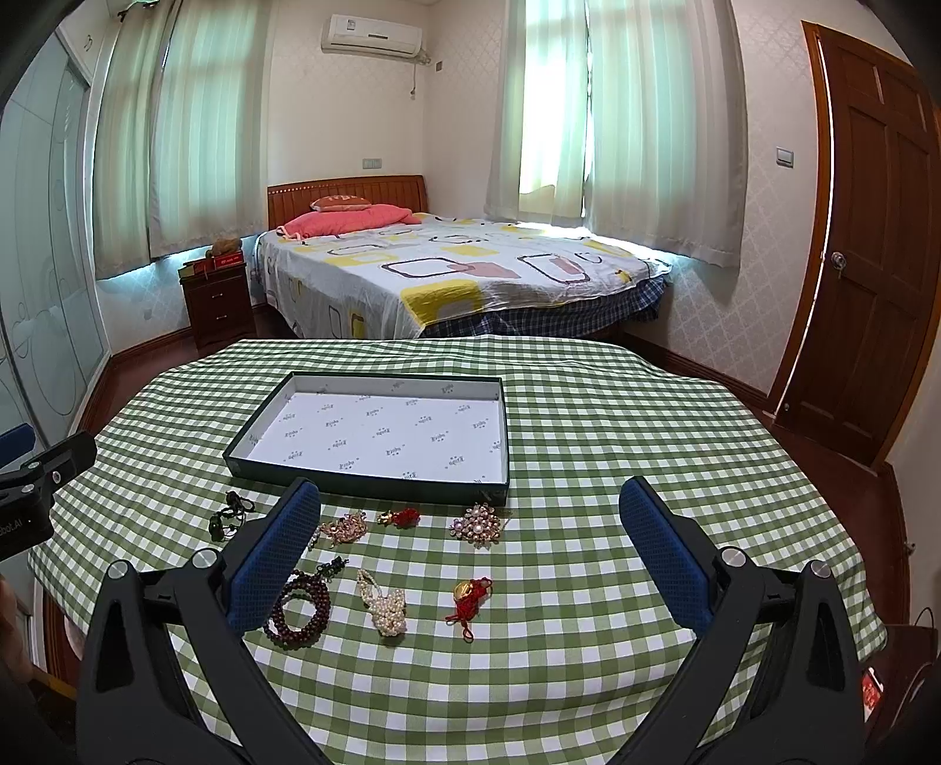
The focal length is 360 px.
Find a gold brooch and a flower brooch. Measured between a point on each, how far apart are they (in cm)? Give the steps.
Gold brooch: at (344, 527), depth ~ 31.9 cm
Flower brooch: at (477, 527), depth ~ 32.0 cm
Gap in the image plane ~ 12.9 cm
Depth gap = 32.0 - 31.9 = 0.1 cm
Straight-line distance = sqrt(gap in the image plane**2 + depth gap**2) = sqrt(12.9**2 + 0.1**2) = 12.9 cm
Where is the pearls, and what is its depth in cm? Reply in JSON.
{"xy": [386, 606], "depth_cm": 24.3}
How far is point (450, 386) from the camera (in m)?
0.526
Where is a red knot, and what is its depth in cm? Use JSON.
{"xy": [401, 518], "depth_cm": 32.9}
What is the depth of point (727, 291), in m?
1.386
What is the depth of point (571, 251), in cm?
144.7
